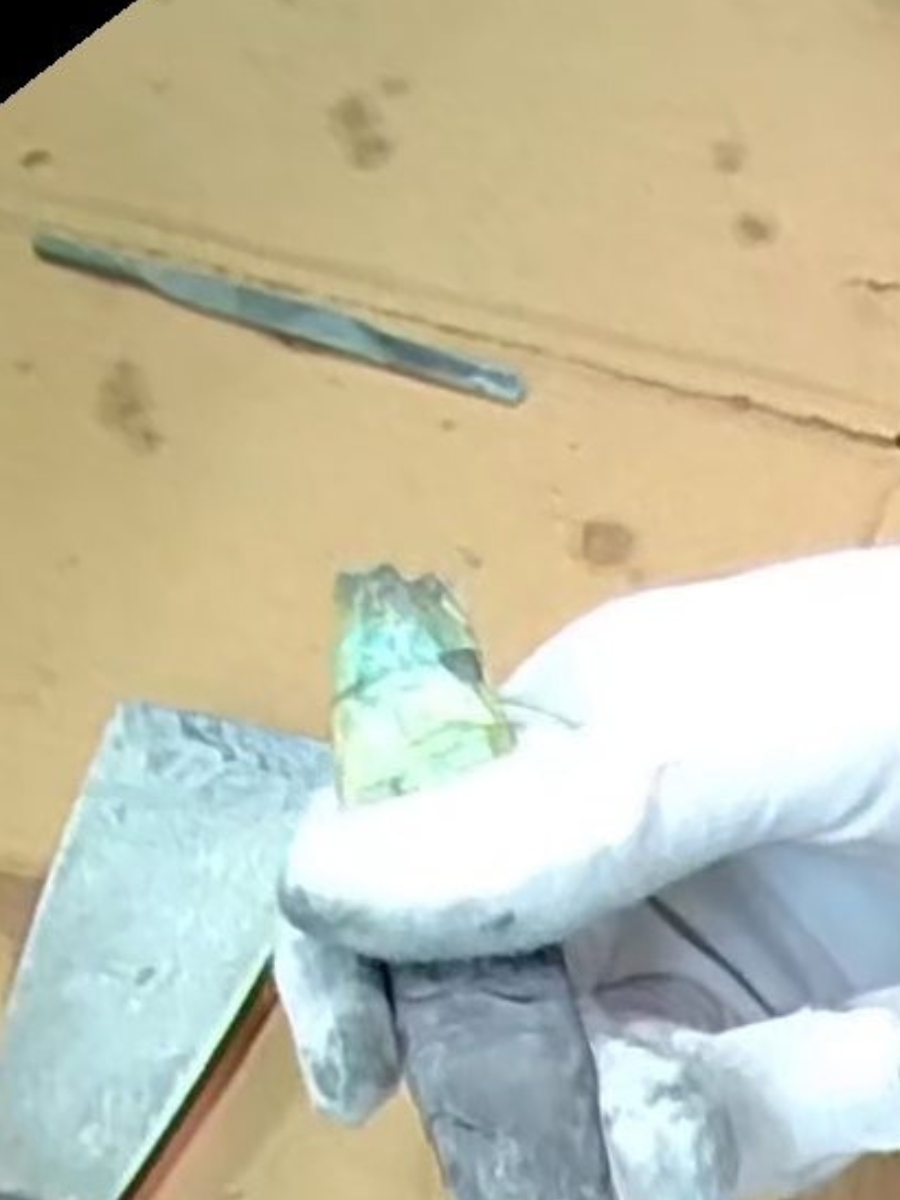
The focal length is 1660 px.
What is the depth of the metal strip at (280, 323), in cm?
36.9
